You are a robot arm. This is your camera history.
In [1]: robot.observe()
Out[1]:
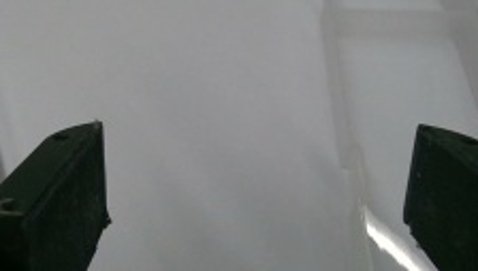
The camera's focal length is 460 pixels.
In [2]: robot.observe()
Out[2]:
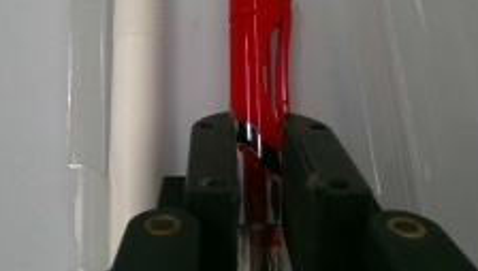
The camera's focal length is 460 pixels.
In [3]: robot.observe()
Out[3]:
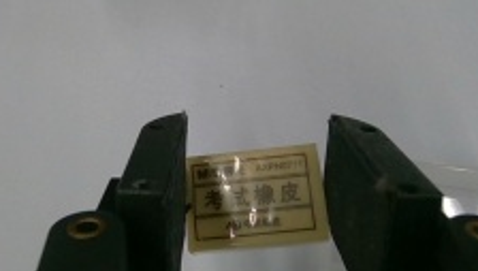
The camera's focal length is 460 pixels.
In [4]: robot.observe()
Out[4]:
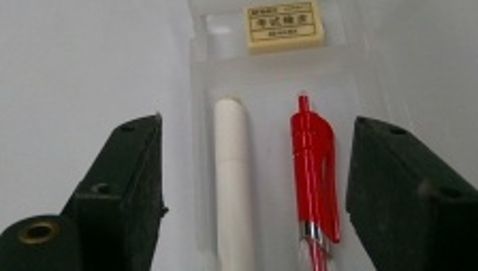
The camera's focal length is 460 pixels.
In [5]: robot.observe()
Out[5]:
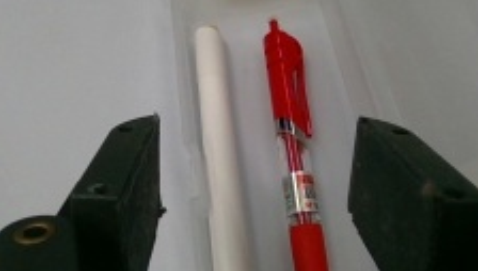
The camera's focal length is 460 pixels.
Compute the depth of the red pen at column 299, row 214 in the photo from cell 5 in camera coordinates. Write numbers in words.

One hundred sixty-four millimetres

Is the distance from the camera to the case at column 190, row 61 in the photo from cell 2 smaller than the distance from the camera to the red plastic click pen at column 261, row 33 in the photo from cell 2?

No

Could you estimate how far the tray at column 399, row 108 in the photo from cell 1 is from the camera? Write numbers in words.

Two hundred eighteen millimetres

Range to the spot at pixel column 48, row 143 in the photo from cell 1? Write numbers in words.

Eighty-six millimetres

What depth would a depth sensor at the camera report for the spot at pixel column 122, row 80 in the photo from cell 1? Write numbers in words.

Two hundred eighteen millimetres

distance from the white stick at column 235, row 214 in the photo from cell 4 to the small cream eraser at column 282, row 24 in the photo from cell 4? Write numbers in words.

Eighty-five millimetres

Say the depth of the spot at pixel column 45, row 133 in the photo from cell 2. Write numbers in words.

One hundred twenty millimetres

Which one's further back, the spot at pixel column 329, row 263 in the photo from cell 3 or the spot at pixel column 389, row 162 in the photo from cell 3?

The spot at pixel column 329, row 263 in the photo from cell 3

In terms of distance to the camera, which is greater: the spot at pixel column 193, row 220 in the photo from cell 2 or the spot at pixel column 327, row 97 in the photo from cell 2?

The spot at pixel column 327, row 97 in the photo from cell 2

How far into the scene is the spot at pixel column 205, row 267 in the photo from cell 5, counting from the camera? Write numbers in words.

One hundred seventy-one millimetres

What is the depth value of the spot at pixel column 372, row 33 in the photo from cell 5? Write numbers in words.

Two hundred four millimetres

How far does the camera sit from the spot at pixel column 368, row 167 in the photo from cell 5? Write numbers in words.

Ninety-five millimetres

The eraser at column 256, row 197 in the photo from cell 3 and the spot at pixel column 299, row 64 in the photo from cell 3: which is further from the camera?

The spot at pixel column 299, row 64 in the photo from cell 3

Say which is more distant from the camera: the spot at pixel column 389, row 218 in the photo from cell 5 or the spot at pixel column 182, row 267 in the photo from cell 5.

The spot at pixel column 182, row 267 in the photo from cell 5

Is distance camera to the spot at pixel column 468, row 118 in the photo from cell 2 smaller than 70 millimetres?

No

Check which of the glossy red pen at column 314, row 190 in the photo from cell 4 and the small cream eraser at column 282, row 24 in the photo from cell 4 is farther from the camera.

The small cream eraser

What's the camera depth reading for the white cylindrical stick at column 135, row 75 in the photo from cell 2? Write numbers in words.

One hundred eight millimetres

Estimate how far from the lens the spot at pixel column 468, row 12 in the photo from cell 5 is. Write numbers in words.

One hundred thirty-six millimetres

